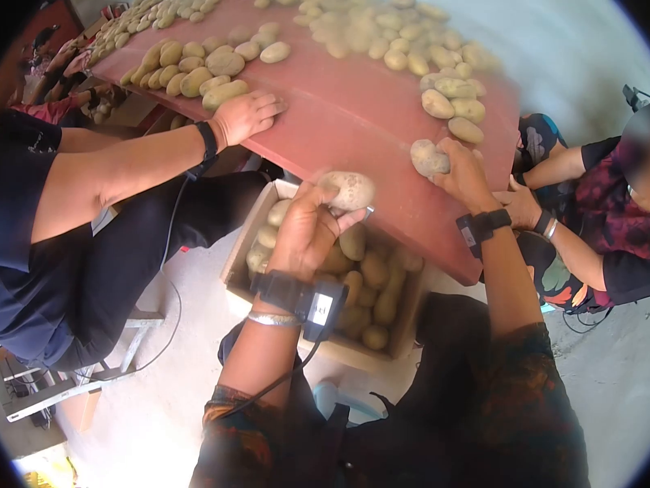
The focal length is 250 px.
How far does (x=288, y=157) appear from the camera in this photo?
0.408m

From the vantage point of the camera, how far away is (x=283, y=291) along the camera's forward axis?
0.254m

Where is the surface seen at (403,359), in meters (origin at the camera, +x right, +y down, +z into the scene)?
(0.198, 0.290, 0.557)

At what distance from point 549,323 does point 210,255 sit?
142.9 centimetres

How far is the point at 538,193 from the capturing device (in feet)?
1.907

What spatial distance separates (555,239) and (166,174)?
720 mm

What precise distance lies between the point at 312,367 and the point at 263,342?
526 millimetres

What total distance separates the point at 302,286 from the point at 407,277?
1.245 ft

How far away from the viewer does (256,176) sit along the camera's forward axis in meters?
0.707

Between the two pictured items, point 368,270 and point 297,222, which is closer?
point 297,222

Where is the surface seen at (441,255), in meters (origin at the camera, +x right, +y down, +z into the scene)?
(0.185, 0.017, 0.368)

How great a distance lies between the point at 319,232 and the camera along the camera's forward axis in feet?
0.975

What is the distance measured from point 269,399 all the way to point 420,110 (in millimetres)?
569

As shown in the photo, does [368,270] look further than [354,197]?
Yes

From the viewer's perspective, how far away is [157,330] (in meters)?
0.692

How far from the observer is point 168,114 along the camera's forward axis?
25.31 inches

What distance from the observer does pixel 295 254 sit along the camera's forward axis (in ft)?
0.876

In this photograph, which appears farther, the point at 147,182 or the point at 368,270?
the point at 368,270

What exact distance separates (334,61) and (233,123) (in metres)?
0.310

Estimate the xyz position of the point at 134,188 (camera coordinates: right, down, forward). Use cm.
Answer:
(-25.9, -7.7, 26.0)

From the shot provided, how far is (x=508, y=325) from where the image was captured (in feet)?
0.795
